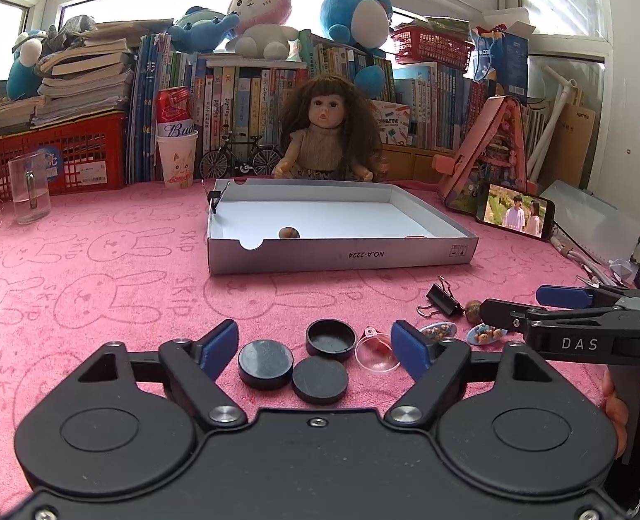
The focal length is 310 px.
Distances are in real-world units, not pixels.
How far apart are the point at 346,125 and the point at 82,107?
50.5 centimetres

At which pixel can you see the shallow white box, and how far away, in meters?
[340,253], 0.292 meters

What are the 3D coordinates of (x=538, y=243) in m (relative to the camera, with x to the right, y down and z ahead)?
(0.404, -0.027, 0.466)

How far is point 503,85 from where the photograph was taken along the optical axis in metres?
0.66

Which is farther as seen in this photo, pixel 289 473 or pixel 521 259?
pixel 521 259

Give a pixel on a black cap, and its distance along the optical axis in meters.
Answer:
(331, 338), 0.206 meters

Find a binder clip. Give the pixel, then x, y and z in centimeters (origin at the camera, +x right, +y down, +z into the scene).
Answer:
(215, 198), at (-12.9, -7.6, 36.0)

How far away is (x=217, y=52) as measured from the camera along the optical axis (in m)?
0.57

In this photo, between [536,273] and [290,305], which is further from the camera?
[536,273]

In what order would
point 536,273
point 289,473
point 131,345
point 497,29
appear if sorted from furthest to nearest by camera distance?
point 497,29 → point 536,273 → point 131,345 → point 289,473

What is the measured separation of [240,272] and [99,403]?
0.731 ft

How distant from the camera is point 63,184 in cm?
44.6

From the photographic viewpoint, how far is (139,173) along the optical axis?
521 mm

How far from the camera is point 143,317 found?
0.671ft

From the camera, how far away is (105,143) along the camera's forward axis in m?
0.45

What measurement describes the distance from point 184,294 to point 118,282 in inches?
2.78

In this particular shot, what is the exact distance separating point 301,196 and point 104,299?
345 millimetres

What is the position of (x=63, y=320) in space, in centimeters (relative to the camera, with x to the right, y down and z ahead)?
(-20.2, 5.0, 17.8)

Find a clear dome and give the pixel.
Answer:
[377,353]

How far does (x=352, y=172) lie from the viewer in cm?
55.9

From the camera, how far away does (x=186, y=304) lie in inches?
8.99

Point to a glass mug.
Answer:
(30, 187)
